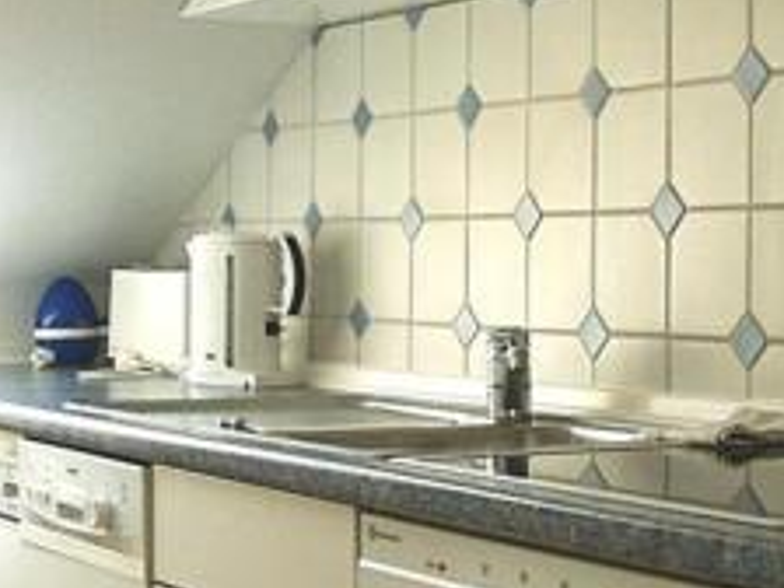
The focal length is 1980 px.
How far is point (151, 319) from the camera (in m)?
3.56
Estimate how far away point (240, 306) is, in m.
3.26
